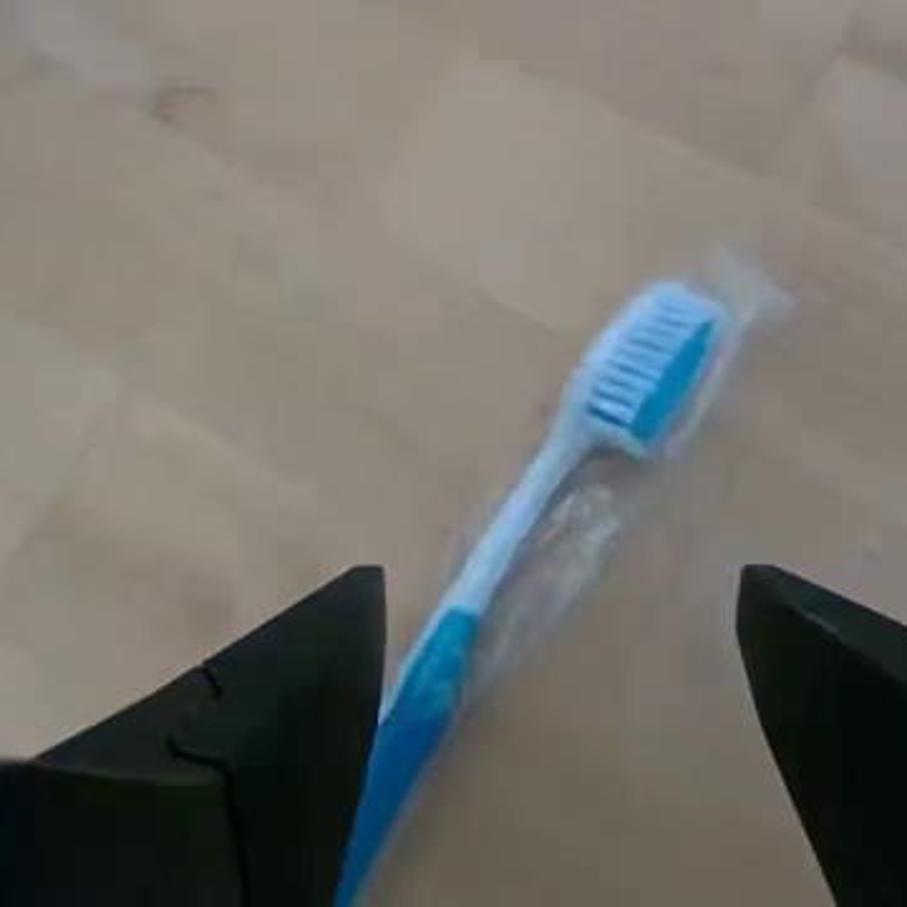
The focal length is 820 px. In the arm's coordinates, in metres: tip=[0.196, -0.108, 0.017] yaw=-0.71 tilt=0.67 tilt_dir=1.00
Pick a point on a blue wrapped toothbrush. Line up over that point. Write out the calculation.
Blue wrapped toothbrush: pixel (542, 515)
Where the gripper would land: (563, 614)
Error right in the image ≈ -0.003 m
Error up in the image ≈ 0.016 m
Image right, in the arm's axes = (cos(yaw), sin(yaw)) = (cos(-0.71), sin(-0.71)) = (0.758, -0.652)
Image up, in the arm's axes = (-sin(yaw), cos(yaw)) = (0.652, 0.758)
Move = error right · image right + error up · image up = -0.003 · (0.758, -0.652) + 0.016 · (0.652, 0.758) = (0.008, 0.014) m
Target = tip + move = (0.196, -0.108) + (0.008, 0.014) = (0.204, -0.094) m
Distance to move = √(0.008² + 0.014²) = 0.016 m
Lined up already (within 0.02 m)? 0.016 < 0.02, so yes
